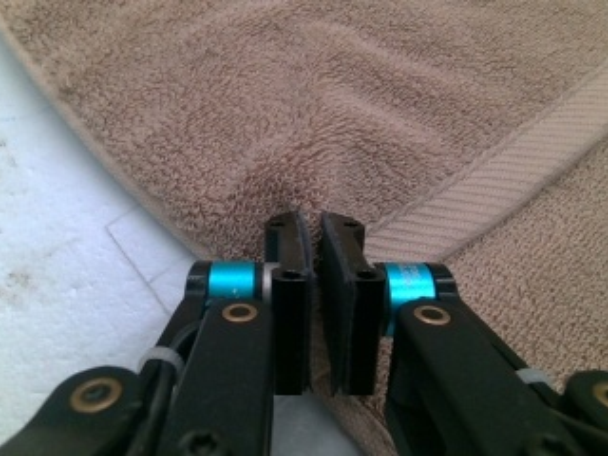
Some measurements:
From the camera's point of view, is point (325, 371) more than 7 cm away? Yes.
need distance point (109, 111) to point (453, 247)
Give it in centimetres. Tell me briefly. Somewhere around 11.3 cm.
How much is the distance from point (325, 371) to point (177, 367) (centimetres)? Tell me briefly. It's about 3.7 cm.
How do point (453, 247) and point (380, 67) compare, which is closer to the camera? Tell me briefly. Point (453, 247) is nearer the lens.
